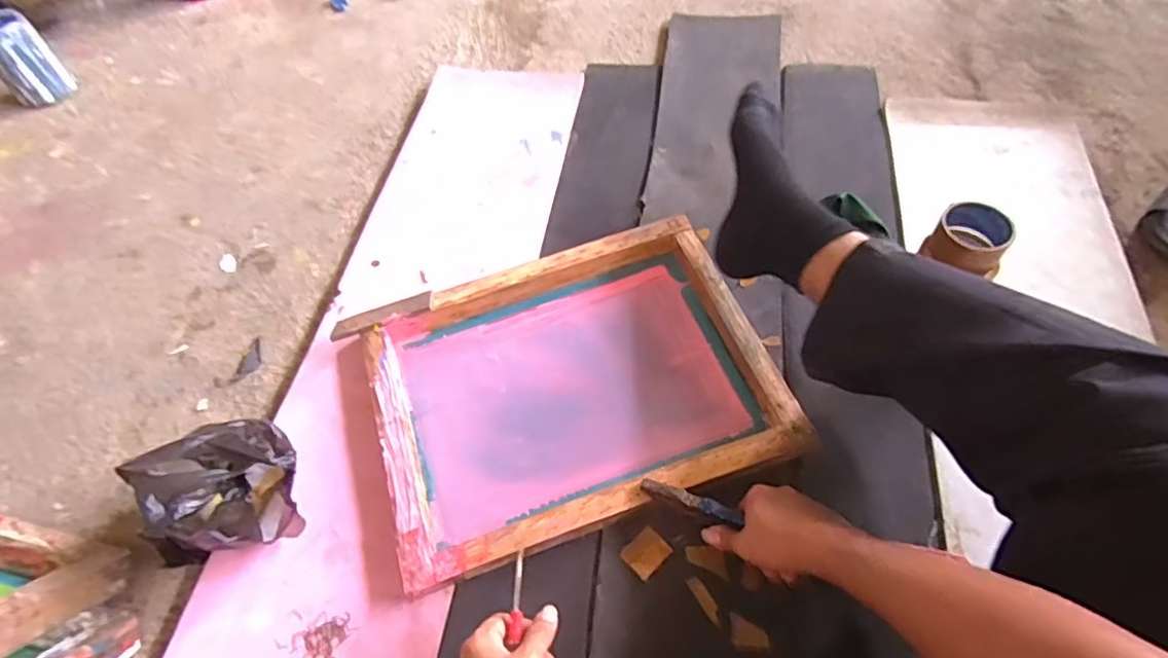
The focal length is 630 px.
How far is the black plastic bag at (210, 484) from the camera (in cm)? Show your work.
Edge pixels: (136, 504), (296, 461)
Real span ≈ 17.2 cm
Span in the image = sqrt((296 - 136)^2 + (504 - 461)^2) = 166 px
Depth = focal length * real span / span in the image = 630 * 17.2 / 166 = 65.3 cm
